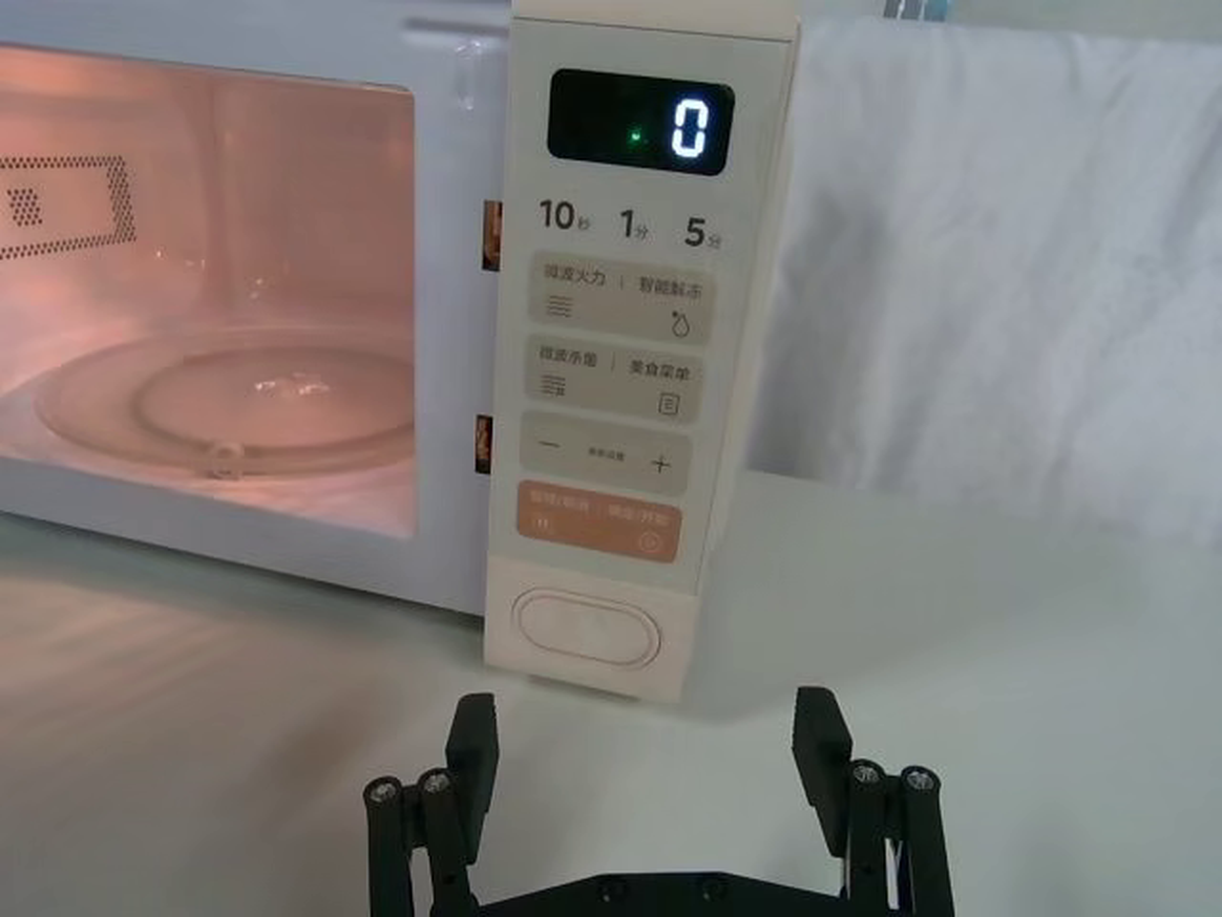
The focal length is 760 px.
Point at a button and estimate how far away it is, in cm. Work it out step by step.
Position in the image: (587, 627)
Edge pixels: (513, 613), (659, 642)
Size in pixels = sqrt((659 - 513)^2 + (642 - 613)^2) = 149 px
True size: about 5.7 cm
Distance from the camera = focal length * true size / size in pixels = 760 * 5.7 / 149 = 29.1 cm
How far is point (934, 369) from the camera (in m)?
0.577
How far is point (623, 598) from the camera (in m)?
0.277
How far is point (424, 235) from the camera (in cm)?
24.0
